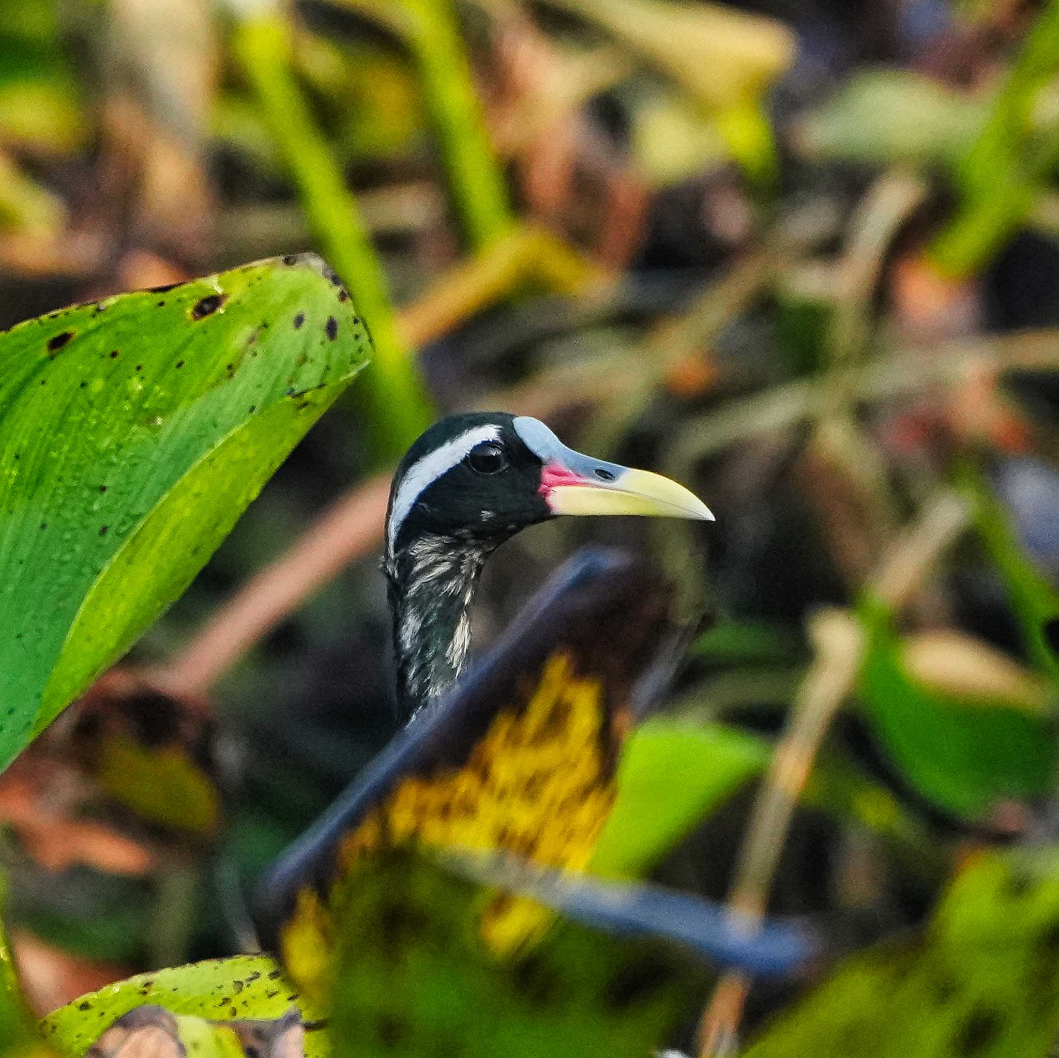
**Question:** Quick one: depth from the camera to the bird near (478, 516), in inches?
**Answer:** 16.5

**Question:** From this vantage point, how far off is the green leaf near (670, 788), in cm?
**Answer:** 49.4

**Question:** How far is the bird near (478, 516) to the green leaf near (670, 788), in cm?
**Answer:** 10.4

